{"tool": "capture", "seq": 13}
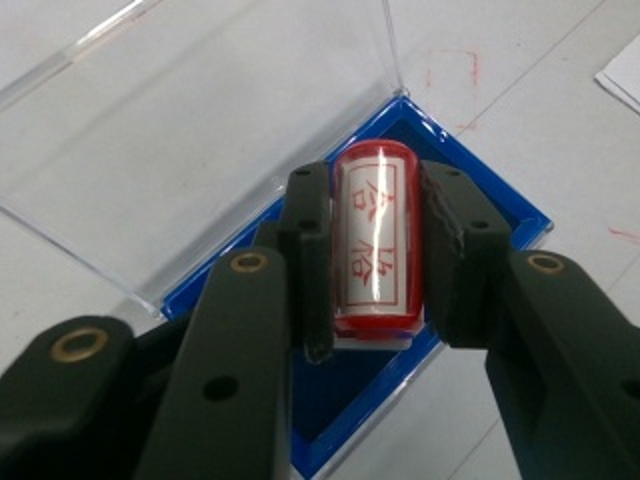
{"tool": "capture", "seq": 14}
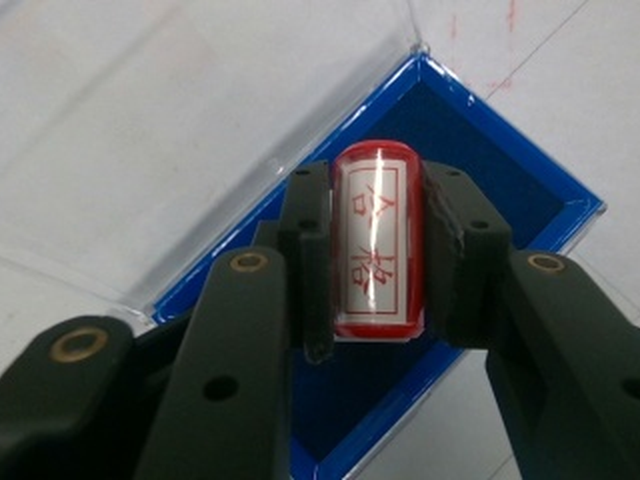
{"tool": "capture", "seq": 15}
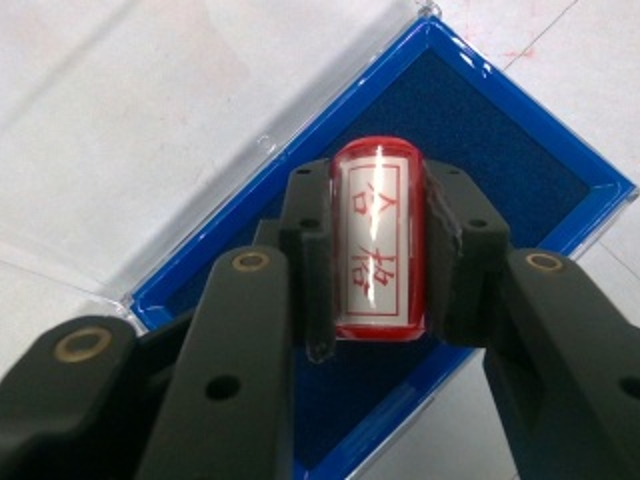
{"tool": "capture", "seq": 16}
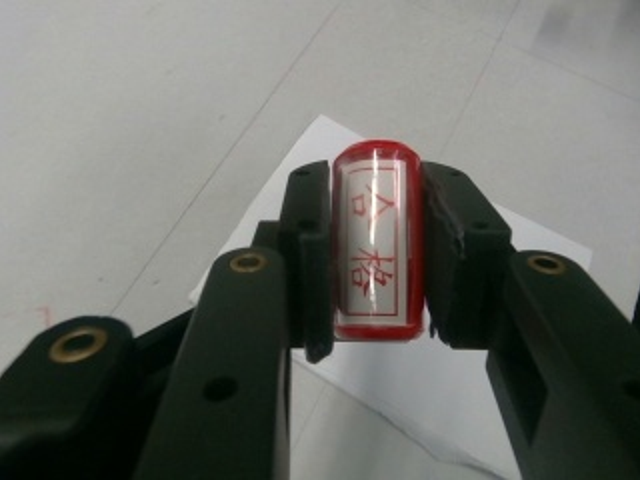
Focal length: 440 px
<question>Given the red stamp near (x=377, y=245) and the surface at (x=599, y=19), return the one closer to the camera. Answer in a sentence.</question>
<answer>Of the red stamp near (x=377, y=245) and the surface at (x=599, y=19), the one in front from the camera's view is the red stamp near (x=377, y=245).</answer>
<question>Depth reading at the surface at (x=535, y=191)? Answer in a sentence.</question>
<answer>The z-distance from the camera to the surface at (x=535, y=191) is 0.209 m.</answer>
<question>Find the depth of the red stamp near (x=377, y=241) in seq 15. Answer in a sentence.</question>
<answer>The photo places the red stamp near (x=377, y=241) in seq 15 at a depth of 0.101 m.</answer>
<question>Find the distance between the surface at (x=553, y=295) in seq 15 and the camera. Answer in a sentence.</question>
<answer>The z-distance from the camera to the surface at (x=553, y=295) in seq 15 is 0.069 m.</answer>
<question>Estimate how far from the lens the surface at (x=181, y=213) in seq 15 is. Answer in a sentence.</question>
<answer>The distance between the lens and the surface at (x=181, y=213) in seq 15 is 0.156 m.</answer>
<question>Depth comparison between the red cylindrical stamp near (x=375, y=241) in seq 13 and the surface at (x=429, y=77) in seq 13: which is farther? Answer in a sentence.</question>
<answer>Comparing the surface at (x=429, y=77) in seq 13 and the red cylindrical stamp near (x=375, y=241) in seq 13, the more distant object is the surface at (x=429, y=77) in seq 13.</answer>
